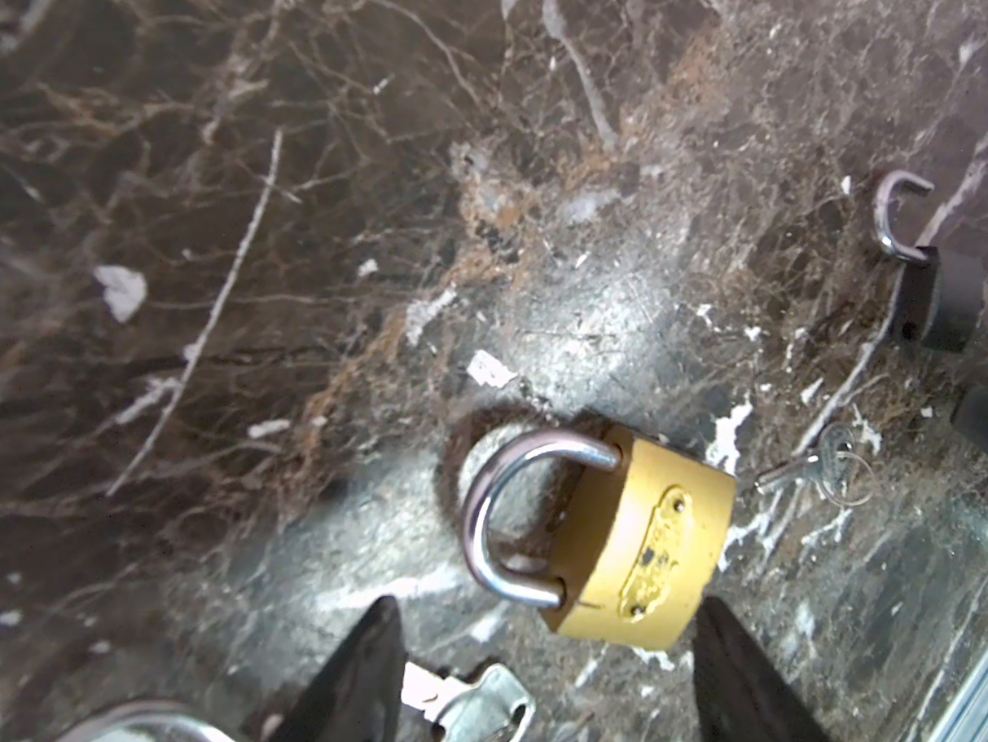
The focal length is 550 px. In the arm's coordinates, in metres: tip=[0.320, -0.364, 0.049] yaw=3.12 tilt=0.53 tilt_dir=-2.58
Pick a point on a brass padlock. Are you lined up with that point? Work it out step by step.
Brass padlock: pixel (637, 538)
Where the gripper would land: (474, 532)
Gap right in the image ≈ 0.036 m
Gap up in the image ≈ -0.005 m
Image right, in the arm's axes = (cos(yaw), sin(yaw)) = (cos(3.12), sin(3.12)) = (-1.000, 0.022)
Image up, in the arm's axes = (-sin(yaw), cos(yaw)) = (-0.022, -1.000)
Move = gap right × image right + gap up × image up = 0.036 × (-1.000, 0.022) + (-0.005) × (-0.022, -1.000) = (-0.036, 0.006) m
Goal = tip + move = (0.320, -0.364) + (-0.036, 0.006) = (0.284, -0.358) m
Distance to move = √((-0.036)² + 0.006²) = 0.036 m
Lined up (within 0.02 m)? 0.036 ≥ 0.02, so no
